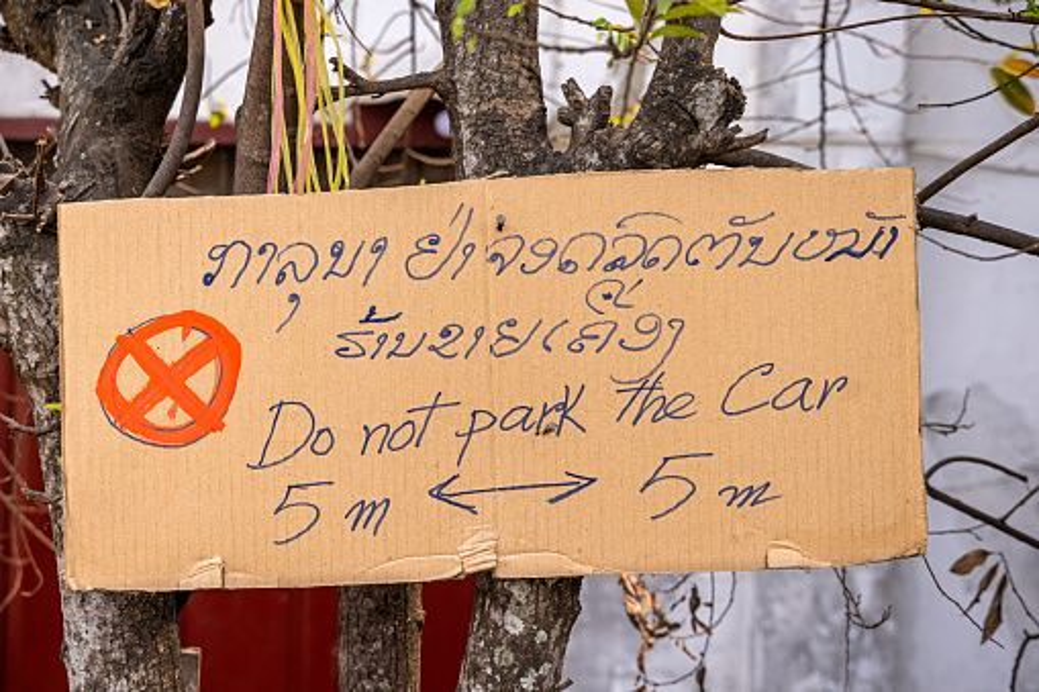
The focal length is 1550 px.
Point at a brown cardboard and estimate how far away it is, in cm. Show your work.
Location: (519, 348)
Edges: (66, 403), (917, 360)
Apparent span = √((917 - 66)² + (403 - 360)²) = 852 px
Physical span ≈ 58.0 cm
Distance = focal length × physical span / apparent span = 1550 × 58.0 / 852 = 105.5 cm
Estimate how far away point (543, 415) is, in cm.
105.5
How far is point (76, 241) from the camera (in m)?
1.065
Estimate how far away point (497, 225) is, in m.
1.058
